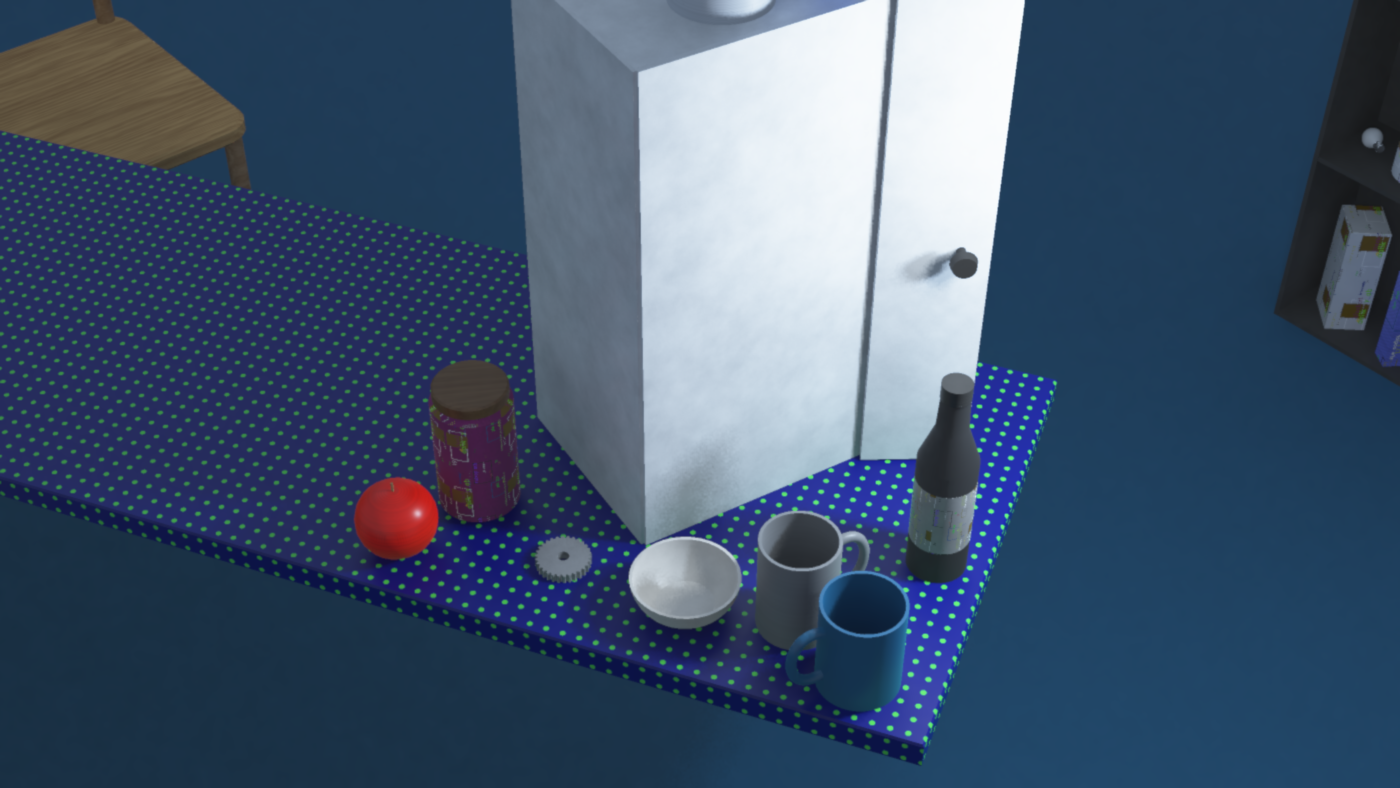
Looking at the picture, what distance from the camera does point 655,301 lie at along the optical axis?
1746 millimetres

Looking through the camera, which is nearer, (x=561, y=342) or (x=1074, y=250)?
(x=561, y=342)

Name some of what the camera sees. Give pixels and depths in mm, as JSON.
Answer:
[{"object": "bowl", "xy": [685, 581], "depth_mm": 1895}, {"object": "gear", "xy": [563, 567], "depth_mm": 1901}]

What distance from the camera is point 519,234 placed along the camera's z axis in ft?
11.335

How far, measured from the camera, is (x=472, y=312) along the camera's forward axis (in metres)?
2.215

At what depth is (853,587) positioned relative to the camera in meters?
1.784

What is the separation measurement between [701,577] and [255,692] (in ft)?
3.292

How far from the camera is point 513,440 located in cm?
192.1

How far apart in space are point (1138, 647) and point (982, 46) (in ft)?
4.168

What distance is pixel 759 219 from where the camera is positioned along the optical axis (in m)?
1.756

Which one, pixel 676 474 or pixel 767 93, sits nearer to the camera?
pixel 767 93

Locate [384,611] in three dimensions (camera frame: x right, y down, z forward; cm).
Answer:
(-44.8, 30.9, 277.4)

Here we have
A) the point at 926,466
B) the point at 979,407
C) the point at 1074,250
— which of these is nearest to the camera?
the point at 926,466

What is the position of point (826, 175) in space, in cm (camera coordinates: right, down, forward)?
(11.4, -19.8, 176.9)

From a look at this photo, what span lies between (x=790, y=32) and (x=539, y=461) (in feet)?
1.930

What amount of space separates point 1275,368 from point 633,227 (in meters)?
1.807

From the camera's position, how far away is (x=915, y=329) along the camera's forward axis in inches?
75.50

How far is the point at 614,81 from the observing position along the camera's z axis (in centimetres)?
162.0
